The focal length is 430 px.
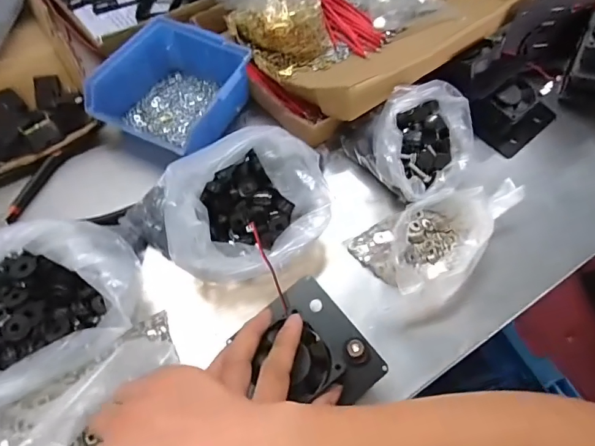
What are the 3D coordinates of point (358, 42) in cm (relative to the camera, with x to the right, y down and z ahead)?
(7.4, -22.0, 52.0)

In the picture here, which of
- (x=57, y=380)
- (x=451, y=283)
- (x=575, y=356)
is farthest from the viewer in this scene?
(x=575, y=356)

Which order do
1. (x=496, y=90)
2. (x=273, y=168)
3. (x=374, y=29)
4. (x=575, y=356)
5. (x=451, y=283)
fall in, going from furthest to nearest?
(x=575, y=356)
(x=374, y=29)
(x=496, y=90)
(x=273, y=168)
(x=451, y=283)

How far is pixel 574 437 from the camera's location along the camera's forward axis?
240 mm

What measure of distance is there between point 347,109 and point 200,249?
0.196 m

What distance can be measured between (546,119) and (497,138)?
7.5 cm

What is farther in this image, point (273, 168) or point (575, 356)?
point (575, 356)

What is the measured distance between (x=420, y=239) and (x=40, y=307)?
0.333 meters

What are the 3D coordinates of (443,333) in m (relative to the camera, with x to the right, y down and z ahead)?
(0.124, 0.094, 0.361)

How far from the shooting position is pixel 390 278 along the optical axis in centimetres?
38.4

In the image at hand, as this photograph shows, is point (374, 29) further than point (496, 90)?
Yes

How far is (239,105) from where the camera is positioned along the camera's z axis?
1.541 ft

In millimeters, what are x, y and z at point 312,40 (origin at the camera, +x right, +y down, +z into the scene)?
(17, -214, 500)

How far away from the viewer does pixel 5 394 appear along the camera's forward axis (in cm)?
28.5

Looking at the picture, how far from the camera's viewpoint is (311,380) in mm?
311

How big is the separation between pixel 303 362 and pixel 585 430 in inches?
6.86

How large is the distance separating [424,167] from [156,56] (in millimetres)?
318

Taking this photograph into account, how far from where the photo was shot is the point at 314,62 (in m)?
0.511

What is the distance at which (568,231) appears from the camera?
0.421m

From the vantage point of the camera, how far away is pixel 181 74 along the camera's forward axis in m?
0.504

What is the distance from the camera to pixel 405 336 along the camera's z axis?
358 mm

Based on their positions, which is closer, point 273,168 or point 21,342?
point 21,342

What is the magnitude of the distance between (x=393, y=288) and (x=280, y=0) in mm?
338
